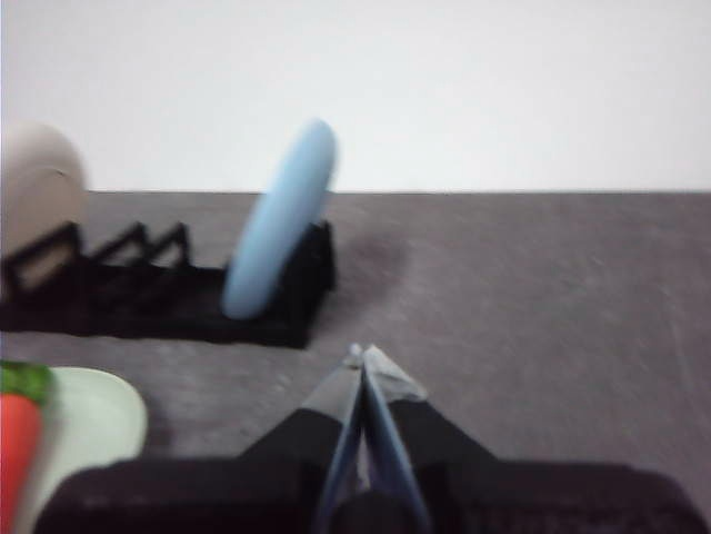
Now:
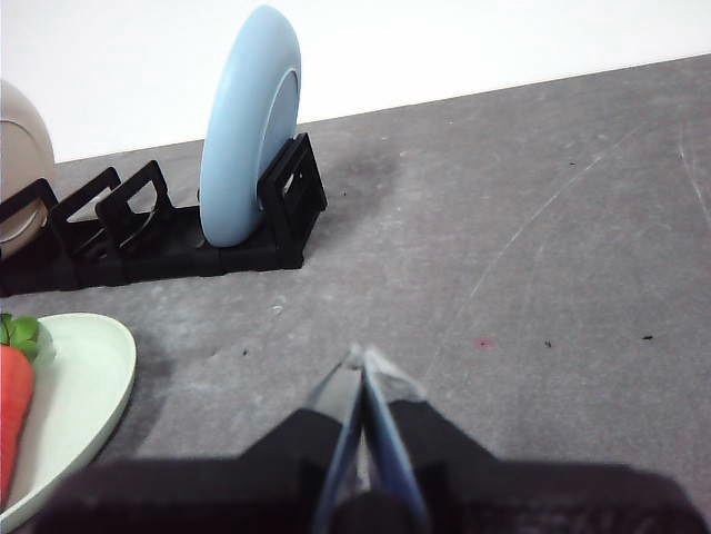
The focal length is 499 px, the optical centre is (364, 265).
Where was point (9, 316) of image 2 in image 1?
[25, 362]
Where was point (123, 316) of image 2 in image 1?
[130, 373]
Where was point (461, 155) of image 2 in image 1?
[466, 255]
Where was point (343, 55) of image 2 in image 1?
[368, 139]
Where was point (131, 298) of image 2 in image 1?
[140, 355]
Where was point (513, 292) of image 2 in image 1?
[501, 411]
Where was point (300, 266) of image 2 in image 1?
[304, 347]
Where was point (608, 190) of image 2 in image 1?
[597, 319]
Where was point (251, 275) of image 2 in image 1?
[257, 349]
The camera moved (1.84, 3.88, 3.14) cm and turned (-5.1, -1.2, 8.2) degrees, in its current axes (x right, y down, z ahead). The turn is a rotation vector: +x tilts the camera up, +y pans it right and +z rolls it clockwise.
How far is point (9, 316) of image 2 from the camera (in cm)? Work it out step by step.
Match in image 1: (25, 362)
Lens distortion: small
With the camera's turn undone = (25, 362) rotated by (5.1, 1.2, -8.2) degrees = (59, 361)
Shift in x = 59 - 9 = 50 px
Pixels from centre = 59 - 364 = -305 px
Depth = (focal length * move right - pixels from centre * move ahead) / shift = (499 * 1.84 - (-305) * 3.14) / 50 = (918.16 - (-957.7)) / 50 = 1875.86 / 50 = 37.5 cm
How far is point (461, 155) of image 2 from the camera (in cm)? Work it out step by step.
Match in image 1: (466, 255)
Lens distortion: small
With the camera's turn undone = (466, 255) rotated by (5.1, 1.2, -8.2) degrees = (472, 195)
Shift in y = 195 - 155 = 40 px
Pixels from centre = 195 - 265 = -70 px
Depth = (focal length * move down - pixels from centre * move ahead) / shift = (499 * 3.88 - (-70) * 3.14) / 40 = (1936.12 - (-219.8)) / 40 = 2155.92 / 40 = 53.9 cm
